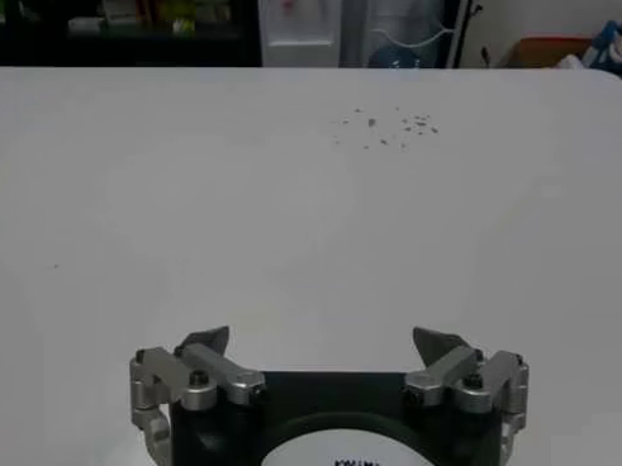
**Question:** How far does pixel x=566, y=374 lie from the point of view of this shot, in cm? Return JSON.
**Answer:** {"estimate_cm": 25.4}

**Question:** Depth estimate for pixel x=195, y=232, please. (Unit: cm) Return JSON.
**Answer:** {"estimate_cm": 34.3}

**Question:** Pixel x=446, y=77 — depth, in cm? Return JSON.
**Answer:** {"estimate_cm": 55.5}

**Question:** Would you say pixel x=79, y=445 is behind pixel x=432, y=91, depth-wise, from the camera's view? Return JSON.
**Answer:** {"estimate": false}

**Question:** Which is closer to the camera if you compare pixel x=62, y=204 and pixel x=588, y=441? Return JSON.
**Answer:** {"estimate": "pixel x=588, y=441"}

